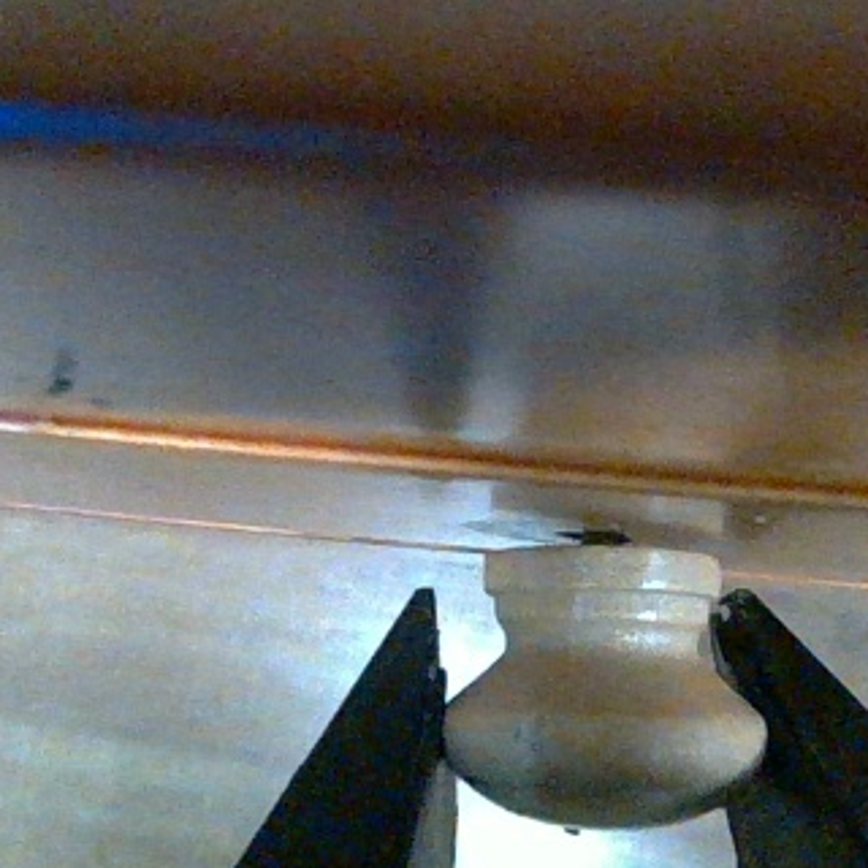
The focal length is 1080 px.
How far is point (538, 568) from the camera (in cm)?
8.2
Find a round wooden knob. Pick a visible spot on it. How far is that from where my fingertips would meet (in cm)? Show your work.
Where the fingertips would meet: pixel (555, 625), depth ~ 10.0 cm
Round wooden knob: pixel (606, 684), depth ~ 8.0 cm
Forward = object depth - fingertip depth = 8.0 - 10.0 = -2.0 cm
Right of the fingertips ~ 0.2 cm
Down from the fingertips ~ 0.0 cm
Total distance = sqrt(forward**2 + right**2 + down**2) = sqrt((-2.0)**2 + 0.2**2 + 0.0**2) = 2.0 cm
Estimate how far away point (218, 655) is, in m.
0.447
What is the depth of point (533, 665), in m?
0.082
